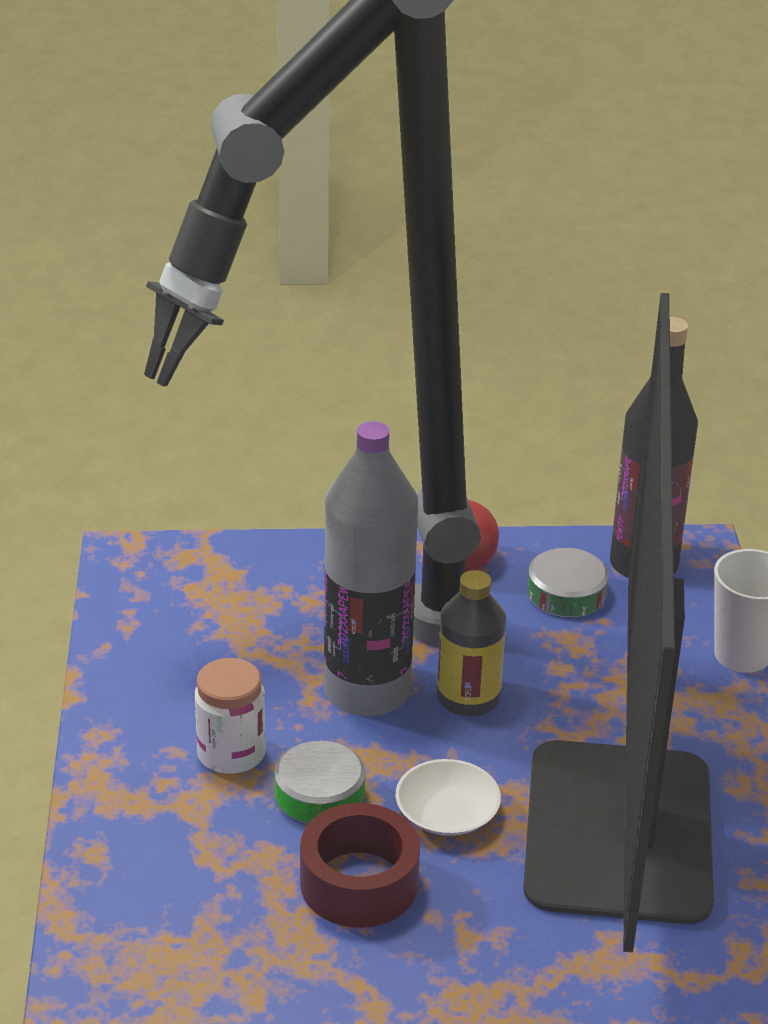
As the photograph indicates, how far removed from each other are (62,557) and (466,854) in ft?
6.638

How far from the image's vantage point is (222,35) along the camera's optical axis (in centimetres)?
574.5

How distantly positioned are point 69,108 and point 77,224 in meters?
0.656

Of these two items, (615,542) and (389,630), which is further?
(615,542)

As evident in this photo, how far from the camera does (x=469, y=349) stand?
4379mm

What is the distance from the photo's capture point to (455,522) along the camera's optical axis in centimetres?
200.5

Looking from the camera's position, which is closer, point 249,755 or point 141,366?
point 249,755

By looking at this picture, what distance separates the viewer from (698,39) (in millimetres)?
5797

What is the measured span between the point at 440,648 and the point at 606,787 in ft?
0.701

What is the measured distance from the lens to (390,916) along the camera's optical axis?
1.778 meters

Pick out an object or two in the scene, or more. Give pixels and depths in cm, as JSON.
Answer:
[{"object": "bottle", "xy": [369, 579], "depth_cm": 190.1}]

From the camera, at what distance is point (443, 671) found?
1991mm

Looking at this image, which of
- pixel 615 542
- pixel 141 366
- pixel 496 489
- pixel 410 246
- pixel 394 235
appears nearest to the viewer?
pixel 410 246

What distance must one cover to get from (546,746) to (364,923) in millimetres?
287

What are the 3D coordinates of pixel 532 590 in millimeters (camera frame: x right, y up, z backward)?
(158, -83, -2141)

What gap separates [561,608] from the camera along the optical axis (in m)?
2.124

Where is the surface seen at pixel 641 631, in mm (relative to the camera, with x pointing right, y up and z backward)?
(217, -101, -1696)

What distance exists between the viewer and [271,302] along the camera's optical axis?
14.845 ft
